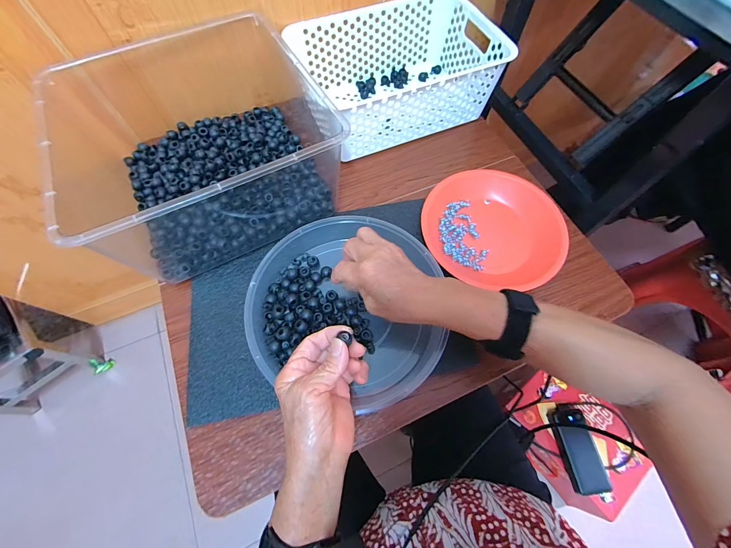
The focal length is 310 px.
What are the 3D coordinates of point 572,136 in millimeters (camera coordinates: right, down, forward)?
(765, -508, 1143)

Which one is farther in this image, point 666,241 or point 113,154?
point 666,241

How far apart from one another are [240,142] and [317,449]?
44.4cm

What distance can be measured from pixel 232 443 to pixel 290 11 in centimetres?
59.1

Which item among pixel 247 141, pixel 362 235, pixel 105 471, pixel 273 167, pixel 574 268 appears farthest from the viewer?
pixel 105 471

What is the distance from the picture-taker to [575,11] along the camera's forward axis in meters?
0.60

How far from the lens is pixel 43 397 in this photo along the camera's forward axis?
2.725 ft

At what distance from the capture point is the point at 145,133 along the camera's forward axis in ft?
1.70

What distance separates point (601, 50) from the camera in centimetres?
87.8

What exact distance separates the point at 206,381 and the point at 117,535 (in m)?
1.00

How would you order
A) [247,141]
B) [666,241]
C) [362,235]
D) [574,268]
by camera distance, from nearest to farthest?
[362,235] < [574,268] < [247,141] < [666,241]

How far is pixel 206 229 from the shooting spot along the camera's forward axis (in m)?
0.40

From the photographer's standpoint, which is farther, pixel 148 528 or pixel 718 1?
pixel 148 528

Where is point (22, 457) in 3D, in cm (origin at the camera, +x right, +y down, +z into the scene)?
(-125.8, 67.3, 113.4)

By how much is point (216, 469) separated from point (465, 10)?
0.74 metres

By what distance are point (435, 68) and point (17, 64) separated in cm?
62.1

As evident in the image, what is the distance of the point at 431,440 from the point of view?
0.49 metres

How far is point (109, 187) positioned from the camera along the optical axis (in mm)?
541

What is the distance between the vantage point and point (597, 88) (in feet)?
3.16

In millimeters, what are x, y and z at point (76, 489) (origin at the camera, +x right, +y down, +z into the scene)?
(-812, 605, 869)

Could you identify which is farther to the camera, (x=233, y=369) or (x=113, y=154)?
(x=113, y=154)

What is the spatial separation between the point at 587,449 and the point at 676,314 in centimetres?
55.9

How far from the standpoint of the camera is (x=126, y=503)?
0.94 metres
